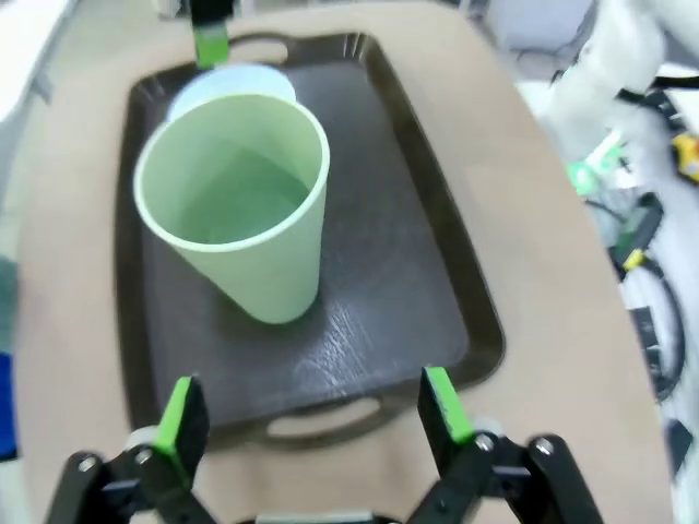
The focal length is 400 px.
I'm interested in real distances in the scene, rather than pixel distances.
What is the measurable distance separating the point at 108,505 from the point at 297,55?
1.478ft

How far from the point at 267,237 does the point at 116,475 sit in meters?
0.100

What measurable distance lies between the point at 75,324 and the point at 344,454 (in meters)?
0.258

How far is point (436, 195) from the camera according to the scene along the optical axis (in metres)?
0.330

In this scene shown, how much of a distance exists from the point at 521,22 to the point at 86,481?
223.9 centimetres

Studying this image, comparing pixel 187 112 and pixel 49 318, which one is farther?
pixel 49 318

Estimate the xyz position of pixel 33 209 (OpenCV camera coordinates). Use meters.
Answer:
(-0.343, -0.068, 0.344)

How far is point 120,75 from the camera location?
0.418m

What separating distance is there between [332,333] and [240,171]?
0.456ft

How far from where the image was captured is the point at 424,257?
326mm

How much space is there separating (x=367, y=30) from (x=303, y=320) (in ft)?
1.259

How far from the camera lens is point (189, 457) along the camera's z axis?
0.370ft

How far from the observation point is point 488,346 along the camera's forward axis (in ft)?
0.931

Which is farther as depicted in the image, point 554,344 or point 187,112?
point 554,344

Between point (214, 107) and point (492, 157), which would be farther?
point (492, 157)

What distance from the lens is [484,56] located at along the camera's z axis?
0.437 metres

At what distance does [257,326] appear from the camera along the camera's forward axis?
0.300m

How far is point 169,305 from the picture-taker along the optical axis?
0.306 m

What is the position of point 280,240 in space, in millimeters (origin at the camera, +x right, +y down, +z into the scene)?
(-25, -12, 160)

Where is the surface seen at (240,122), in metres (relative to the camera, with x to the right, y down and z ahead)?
(-0.053, -0.078, 0.196)

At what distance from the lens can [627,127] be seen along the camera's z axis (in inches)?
18.34

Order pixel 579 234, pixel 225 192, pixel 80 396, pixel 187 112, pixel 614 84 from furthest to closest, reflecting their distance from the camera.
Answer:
pixel 614 84, pixel 579 234, pixel 80 396, pixel 225 192, pixel 187 112

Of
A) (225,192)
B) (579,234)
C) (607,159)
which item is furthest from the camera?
(607,159)
